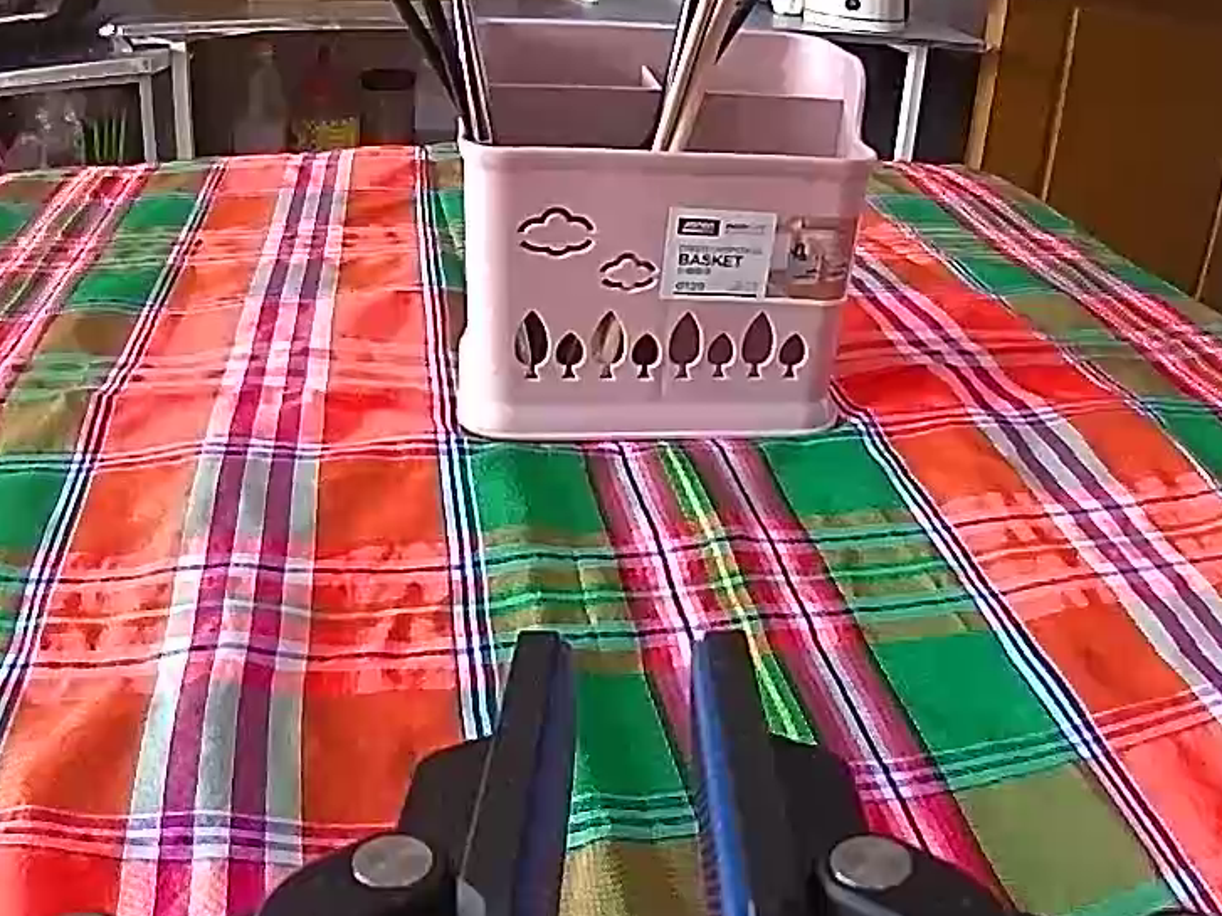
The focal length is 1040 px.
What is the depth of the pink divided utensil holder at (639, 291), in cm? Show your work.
Actual size ≈ 13.9 cm
Opposite edges: (466, 229), (854, 238)
Size in the image = √((854 - 466)² + (238 - 229)²) = 388 px
Distance = focal length × actual size / size in the image = 1040 × 13.9 / 388 = 37.3 cm
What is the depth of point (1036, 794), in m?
0.244
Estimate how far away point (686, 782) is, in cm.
24.5
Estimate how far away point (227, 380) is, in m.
0.396
